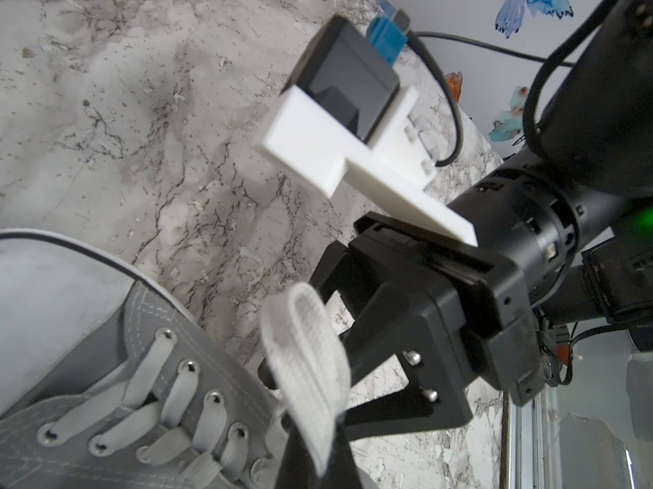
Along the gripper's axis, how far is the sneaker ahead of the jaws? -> Approximately 1.1 cm
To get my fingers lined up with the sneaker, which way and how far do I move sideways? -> Left 8.5 cm
